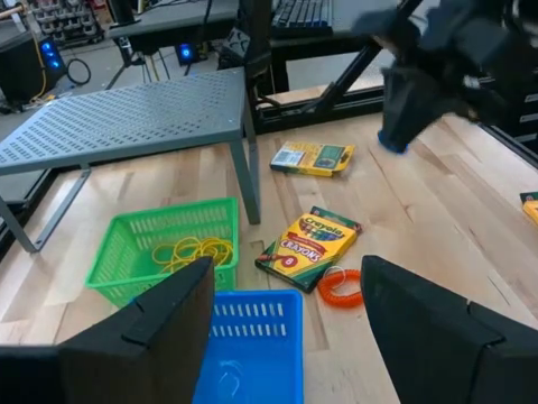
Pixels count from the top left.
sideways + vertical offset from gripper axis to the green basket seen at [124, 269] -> 163 mm to the left, 157 mm down.
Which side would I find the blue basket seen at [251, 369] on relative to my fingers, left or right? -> Left.
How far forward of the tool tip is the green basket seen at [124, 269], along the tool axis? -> Approx. 271 mm.
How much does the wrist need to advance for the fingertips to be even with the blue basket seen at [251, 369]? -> Approx. 148 mm.
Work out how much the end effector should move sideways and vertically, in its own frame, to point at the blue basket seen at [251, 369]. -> 15 mm to the left, 183 mm down.
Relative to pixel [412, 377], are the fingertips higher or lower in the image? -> Higher.
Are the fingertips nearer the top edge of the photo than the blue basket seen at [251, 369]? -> Yes.
